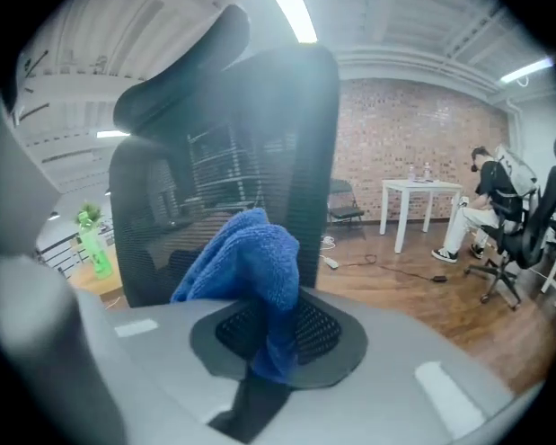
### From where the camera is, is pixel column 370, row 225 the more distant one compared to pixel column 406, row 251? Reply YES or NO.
YES

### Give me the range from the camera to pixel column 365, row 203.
1.86 m

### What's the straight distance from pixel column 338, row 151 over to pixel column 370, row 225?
1.25 m

